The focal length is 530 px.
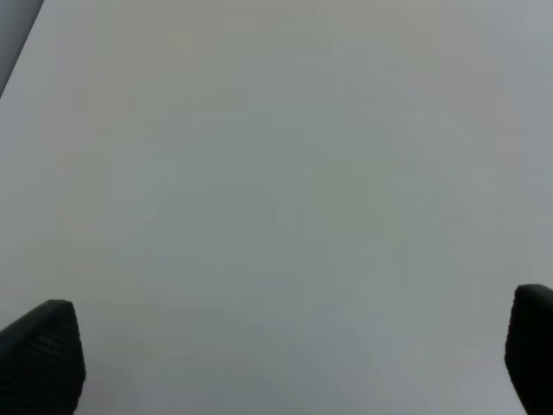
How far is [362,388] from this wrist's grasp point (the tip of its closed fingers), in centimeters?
25.4

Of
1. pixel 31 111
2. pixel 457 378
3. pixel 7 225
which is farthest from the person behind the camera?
pixel 31 111

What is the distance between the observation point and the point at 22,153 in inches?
17.45

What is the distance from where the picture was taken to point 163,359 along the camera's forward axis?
357 mm

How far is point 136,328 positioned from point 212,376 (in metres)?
0.063

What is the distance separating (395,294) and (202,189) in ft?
0.565

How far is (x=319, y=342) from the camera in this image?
367 millimetres

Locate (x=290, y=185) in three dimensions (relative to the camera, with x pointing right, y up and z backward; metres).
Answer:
(0.010, 0.019, -0.434)

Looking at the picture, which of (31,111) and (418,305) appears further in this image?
(31,111)

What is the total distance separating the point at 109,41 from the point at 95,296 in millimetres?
263

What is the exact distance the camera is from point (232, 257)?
0.399 meters

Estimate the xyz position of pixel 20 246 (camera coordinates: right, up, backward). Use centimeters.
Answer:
(-19.4, -2.9, -39.8)

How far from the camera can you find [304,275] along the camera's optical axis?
0.393 m

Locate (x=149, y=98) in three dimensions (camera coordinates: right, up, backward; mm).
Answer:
(-116, 100, -478)

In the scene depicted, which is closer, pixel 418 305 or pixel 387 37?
pixel 418 305

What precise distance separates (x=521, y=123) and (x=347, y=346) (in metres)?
0.263

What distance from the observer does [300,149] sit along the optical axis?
453 millimetres

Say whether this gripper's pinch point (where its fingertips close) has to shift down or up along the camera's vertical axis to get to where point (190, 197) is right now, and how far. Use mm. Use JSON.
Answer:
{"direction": "up", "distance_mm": 37}

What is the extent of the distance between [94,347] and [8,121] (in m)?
0.225

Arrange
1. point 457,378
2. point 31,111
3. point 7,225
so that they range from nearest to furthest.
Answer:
point 457,378 → point 7,225 → point 31,111

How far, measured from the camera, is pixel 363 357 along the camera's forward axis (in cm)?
36.2

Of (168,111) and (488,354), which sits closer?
(488,354)

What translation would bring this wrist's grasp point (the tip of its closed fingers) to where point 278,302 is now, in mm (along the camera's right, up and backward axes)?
(-4, -40, -261)

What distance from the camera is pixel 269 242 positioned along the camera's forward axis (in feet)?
1.332

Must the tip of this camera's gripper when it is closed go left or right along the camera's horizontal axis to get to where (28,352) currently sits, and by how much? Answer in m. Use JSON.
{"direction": "left", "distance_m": 0.050}

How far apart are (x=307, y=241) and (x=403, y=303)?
0.278ft

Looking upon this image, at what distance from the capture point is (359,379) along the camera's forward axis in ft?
1.163
